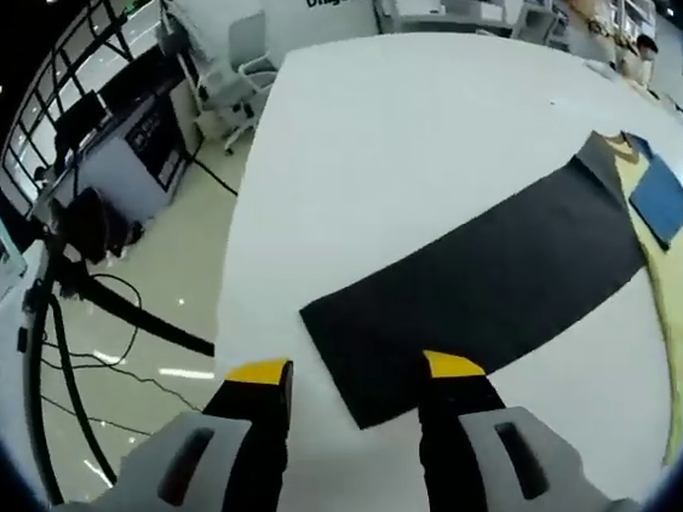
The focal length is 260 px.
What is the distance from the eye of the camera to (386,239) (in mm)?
189

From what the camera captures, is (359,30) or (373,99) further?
(359,30)

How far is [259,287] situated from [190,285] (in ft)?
3.98

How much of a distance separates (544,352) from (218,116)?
2285 millimetres

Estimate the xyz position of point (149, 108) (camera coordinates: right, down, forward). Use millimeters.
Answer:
(-1328, -984, 1165)

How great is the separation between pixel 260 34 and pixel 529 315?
6.379 feet

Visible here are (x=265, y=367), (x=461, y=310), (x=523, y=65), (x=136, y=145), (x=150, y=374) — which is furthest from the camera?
(x=136, y=145)

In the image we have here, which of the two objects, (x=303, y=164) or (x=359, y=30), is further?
(x=359, y=30)

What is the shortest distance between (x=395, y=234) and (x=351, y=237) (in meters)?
0.03

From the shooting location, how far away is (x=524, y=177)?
19.5 centimetres

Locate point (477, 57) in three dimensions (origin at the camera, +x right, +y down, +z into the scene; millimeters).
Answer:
(314, -453, 395)

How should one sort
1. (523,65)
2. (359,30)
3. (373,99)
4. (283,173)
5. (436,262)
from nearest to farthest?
1. (436,262)
2. (283,173)
3. (373,99)
4. (523,65)
5. (359,30)

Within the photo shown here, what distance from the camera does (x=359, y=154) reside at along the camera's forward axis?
248 millimetres

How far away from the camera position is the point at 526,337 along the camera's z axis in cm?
12.9

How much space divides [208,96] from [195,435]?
2.37 m

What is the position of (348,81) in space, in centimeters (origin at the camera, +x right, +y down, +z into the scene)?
(1.0, -29.9, 36.9)

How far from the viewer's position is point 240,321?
17.6cm

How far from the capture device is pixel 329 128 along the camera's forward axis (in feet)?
0.94

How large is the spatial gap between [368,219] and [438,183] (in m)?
0.07

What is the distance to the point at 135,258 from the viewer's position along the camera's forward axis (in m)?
1.36

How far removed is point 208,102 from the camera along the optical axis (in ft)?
4.88

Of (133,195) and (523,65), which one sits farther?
(133,195)

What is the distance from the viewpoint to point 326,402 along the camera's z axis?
0.14 m
